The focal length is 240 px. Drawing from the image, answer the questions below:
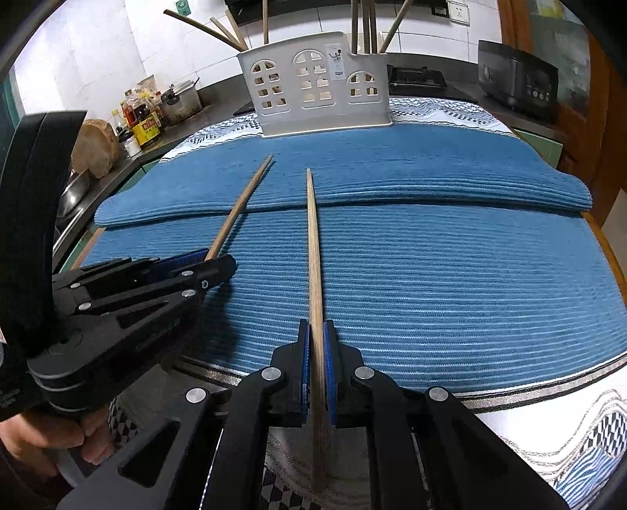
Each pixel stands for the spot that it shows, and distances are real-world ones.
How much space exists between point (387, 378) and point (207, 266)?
12.0cm

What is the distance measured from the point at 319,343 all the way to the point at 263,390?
4.9 cm

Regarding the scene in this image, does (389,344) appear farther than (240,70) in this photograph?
No

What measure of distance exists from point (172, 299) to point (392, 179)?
185 mm

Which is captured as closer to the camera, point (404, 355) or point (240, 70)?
point (404, 355)

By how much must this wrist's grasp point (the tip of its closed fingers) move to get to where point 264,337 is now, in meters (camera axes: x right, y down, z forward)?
(-0.029, 0.004, 0.004)

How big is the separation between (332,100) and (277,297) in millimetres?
263

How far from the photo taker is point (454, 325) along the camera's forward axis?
11.4 cm

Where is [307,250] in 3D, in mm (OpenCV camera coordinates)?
(-3, -11, 169)

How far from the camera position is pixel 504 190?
15.3 cm

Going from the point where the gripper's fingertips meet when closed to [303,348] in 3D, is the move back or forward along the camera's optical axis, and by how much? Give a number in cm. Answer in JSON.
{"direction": "back", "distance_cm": 3.2}

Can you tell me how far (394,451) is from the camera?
0.045 metres

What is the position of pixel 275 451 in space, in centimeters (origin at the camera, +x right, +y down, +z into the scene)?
(-1.8, 8.9, 9.1)

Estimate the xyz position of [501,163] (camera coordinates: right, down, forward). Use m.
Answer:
(0.208, -0.113, 0.185)

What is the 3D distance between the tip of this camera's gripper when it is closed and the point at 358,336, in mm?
24

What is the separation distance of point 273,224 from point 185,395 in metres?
0.152

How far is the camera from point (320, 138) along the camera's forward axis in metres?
0.279

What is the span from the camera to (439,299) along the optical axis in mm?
126

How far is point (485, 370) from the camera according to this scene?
0.093 metres

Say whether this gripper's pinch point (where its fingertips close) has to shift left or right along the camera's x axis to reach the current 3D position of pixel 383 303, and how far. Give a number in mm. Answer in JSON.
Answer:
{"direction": "right", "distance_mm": 39}

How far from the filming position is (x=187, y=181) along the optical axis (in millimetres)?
280

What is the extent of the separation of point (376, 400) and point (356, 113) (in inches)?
12.60

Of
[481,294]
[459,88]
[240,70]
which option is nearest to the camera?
[481,294]

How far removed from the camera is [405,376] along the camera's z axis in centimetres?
10.5

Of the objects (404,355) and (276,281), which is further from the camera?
(276,281)

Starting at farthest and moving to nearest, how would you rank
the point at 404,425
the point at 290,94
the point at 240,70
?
the point at 240,70, the point at 290,94, the point at 404,425

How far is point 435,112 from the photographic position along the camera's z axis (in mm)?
300
